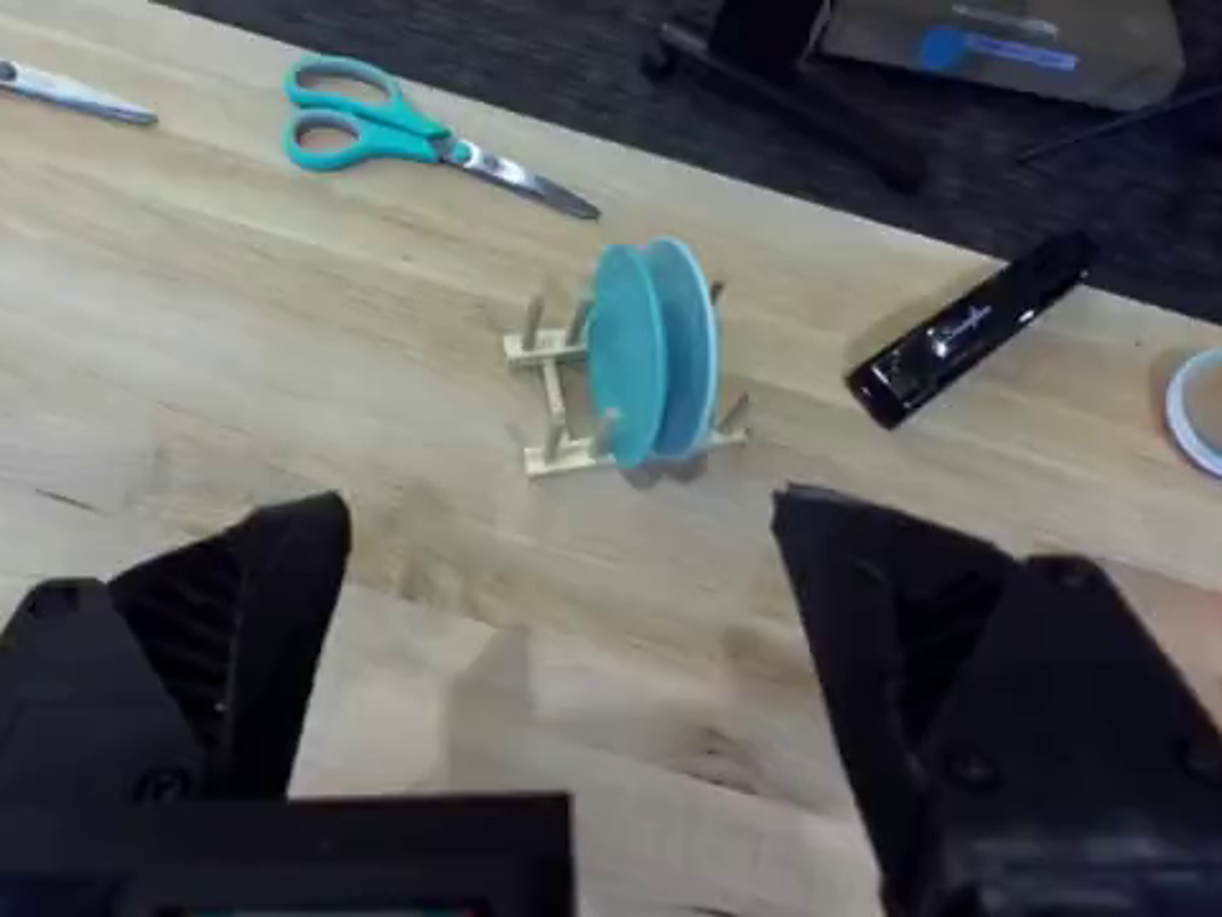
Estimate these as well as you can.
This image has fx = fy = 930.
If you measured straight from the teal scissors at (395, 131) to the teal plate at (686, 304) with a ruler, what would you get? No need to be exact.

24 cm

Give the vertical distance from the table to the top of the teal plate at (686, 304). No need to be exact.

12 cm

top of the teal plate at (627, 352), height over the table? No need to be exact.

11 cm

